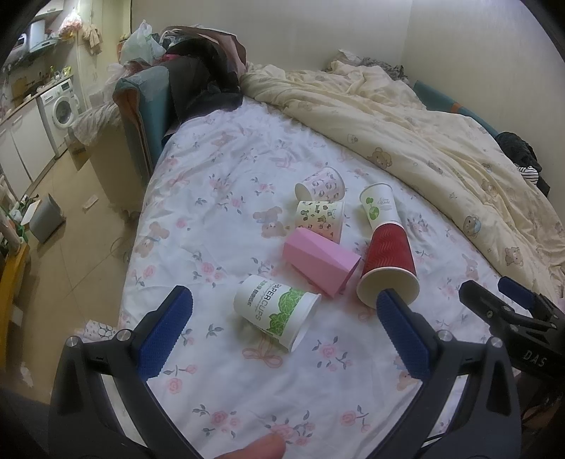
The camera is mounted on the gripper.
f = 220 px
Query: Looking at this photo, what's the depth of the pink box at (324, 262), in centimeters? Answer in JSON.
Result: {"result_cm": 26.4}
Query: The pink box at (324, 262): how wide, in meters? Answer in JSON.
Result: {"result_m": 0.057}
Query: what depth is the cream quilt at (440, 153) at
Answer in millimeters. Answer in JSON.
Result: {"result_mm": 512}
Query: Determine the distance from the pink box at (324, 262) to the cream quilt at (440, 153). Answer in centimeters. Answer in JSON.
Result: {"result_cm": 56.3}
